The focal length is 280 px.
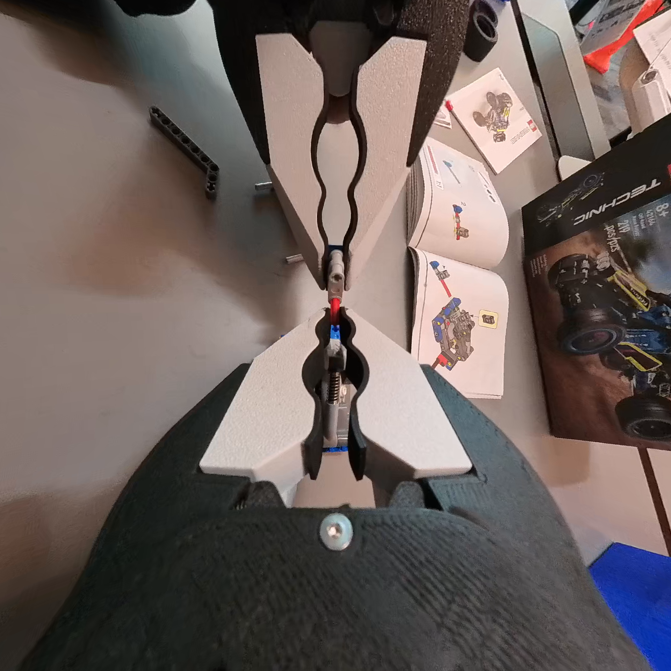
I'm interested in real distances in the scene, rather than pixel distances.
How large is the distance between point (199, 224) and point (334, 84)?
0.382 ft

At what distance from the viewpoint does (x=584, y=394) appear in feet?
0.836

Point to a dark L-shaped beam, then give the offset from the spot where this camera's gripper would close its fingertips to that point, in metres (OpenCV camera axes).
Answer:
(185,149), offset (-0.101, -0.112, 0.038)

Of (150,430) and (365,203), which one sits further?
(150,430)

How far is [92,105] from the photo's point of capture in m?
0.179

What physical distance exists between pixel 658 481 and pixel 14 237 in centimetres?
63.1

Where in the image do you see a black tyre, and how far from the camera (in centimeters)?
[481, 33], 33.5 centimeters

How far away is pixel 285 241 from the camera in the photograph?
0.213 meters

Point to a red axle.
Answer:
[334, 307]

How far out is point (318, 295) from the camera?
0.704ft

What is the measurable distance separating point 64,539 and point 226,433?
145 mm

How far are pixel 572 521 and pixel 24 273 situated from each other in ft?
1.517

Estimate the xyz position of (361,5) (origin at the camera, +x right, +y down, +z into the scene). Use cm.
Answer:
(0.9, -12.2, 10.4)

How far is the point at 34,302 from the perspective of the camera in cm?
15.0

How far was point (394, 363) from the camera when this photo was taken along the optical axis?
3.73 inches

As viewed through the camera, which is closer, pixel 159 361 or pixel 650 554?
pixel 159 361

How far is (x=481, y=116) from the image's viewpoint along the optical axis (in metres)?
0.338

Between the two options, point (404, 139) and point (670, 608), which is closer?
point (404, 139)

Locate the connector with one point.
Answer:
(336, 278)

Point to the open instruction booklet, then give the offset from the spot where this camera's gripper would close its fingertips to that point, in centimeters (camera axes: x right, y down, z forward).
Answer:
(461, 319), offset (11.2, 0.0, 9.9)

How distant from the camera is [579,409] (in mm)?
257

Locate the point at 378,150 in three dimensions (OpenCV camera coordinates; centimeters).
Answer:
(1.8, -7.9, 12.0)
